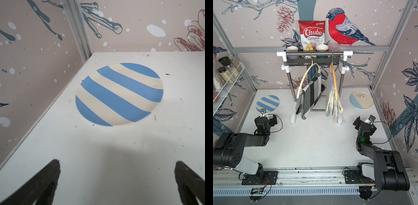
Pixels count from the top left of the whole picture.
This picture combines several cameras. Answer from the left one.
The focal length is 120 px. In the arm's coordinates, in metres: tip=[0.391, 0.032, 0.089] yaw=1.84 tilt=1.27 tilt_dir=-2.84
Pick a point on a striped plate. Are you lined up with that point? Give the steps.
Striped plate: at (119, 94)
Spot straight below the gripper: (125, 187)
Offset right in the image: about -0.005 m
Offset up in the image: about 0.163 m
Image right, in the arm's axes = (cos(yaw), sin(yaw)) = (cos(1.84), sin(1.84)) = (-0.266, 0.964)
Image up, in the arm's axes = (-sin(yaw), cos(yaw)) = (-0.964, -0.266)
Move = offset right * image right + offset up * image up = -0.005 * (-0.266, 0.964) + 0.163 * (-0.964, -0.266) = (-0.156, -0.048) m
New position = tip + move = (0.391, 0.032) + (-0.156, -0.048) = (0.235, -0.016) m
Length of the move = sqrt((-0.156)^2 + (-0.048)^2) = 0.163 m
Lined up (within 0.02 m)? 0.163 >= 0.02, so no
